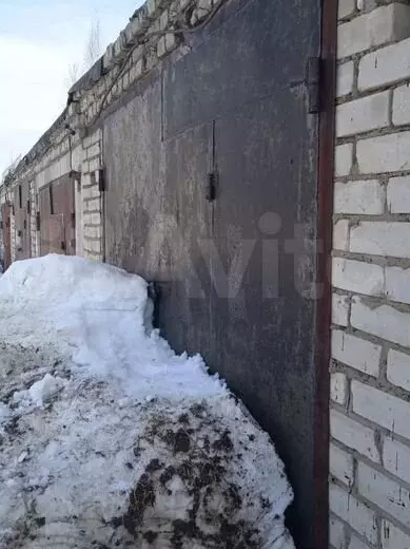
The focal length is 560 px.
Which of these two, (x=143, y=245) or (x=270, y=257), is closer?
(x=270, y=257)

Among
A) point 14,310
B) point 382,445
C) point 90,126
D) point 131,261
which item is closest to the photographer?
point 382,445

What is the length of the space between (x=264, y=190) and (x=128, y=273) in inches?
76.3

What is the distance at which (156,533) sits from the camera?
7.10 ft

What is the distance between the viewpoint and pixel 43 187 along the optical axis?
30.1ft

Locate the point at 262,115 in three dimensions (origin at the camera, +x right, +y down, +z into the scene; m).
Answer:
(0.26, -0.72, 2.53)

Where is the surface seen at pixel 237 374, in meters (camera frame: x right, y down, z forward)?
(0.17, 0.51, 2.86)

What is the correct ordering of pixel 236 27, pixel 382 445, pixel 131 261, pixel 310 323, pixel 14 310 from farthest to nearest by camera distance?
pixel 131 261, pixel 14 310, pixel 236 27, pixel 310 323, pixel 382 445

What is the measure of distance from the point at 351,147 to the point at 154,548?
5.48ft

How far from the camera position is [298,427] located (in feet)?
7.69

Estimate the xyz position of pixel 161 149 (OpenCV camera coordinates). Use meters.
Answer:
(-0.30, -0.86, 3.80)

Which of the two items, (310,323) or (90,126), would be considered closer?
(310,323)

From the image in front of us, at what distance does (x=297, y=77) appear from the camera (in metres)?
2.24

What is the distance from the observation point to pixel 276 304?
249cm

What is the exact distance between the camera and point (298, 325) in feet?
7.63

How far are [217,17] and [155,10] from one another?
0.90 m

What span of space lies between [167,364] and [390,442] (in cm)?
170

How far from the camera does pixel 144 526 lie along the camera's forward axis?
216cm

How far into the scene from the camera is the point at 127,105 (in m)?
4.56

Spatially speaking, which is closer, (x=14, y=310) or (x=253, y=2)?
(x=253, y=2)

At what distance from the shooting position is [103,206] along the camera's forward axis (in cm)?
534

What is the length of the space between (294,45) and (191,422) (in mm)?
1677

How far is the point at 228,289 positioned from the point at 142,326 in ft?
3.39
